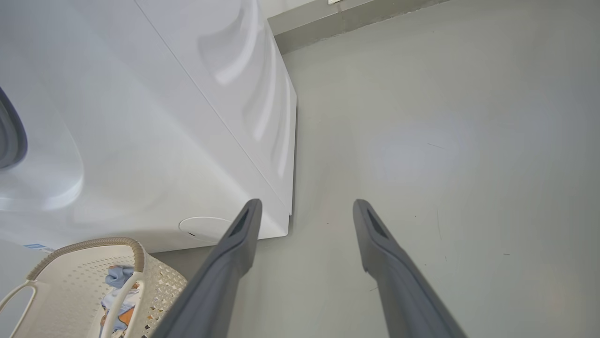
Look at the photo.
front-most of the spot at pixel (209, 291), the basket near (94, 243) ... the spot at pixel (209, 291)
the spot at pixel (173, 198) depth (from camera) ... 11.5 inches
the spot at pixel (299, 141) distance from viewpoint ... 21.5 inches
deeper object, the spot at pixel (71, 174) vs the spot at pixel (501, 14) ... the spot at pixel (501, 14)
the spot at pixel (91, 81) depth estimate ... 6.4 inches
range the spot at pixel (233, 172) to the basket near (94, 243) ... 12.7 inches
